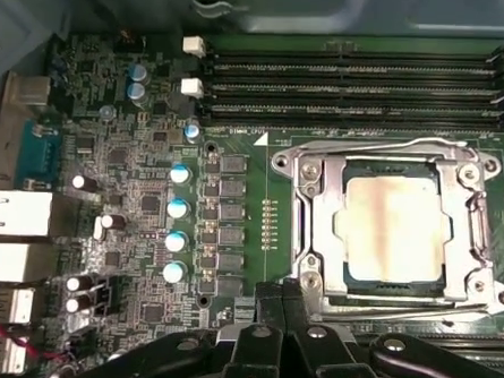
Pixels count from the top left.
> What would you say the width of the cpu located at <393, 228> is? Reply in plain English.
Around 49 mm, I'd say.
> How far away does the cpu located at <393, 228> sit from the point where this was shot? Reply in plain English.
187 mm from the camera.
